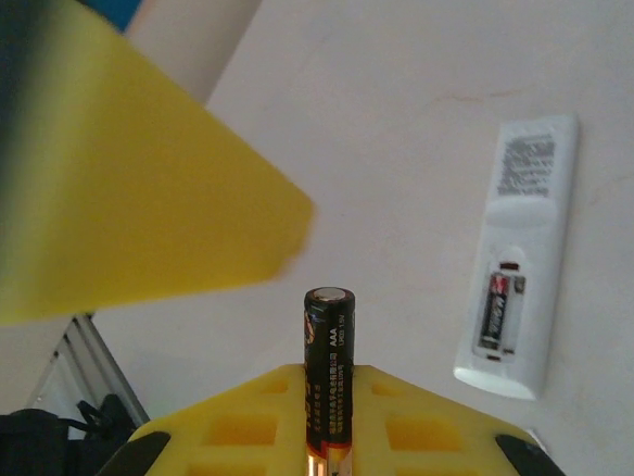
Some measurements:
- If I'm looking through this camera, how far away is point x=35, y=434? Use a full sentence.
- Judging by eye, point x=35, y=434 is 14.7 in from the camera.
- What's the camera's distance to point x=230, y=406? Use a full sentence.
- From the lens, point x=230, y=406 is about 2.8 in away.
- How far does the camera sit from point x=201, y=352? Use a full sentence.
- In camera coordinates, point x=201, y=352 has a depth of 17.6 in.
- If you measured from the camera, would point x=629, y=174 or point x=352, y=242 be closer? Use a full sentence.
- Of the two, point x=629, y=174 and point x=352, y=242, the one nearest the camera is point x=629, y=174.
- camera to point x=539, y=192 distance pls
Use a full sentence.
- Point x=539, y=192 lies at roughly 10.3 in from the camera.
- What is the depth value of point x=242, y=52? Use a full sentence.
- The distance between the lens and point x=242, y=52 is 25.1 in.
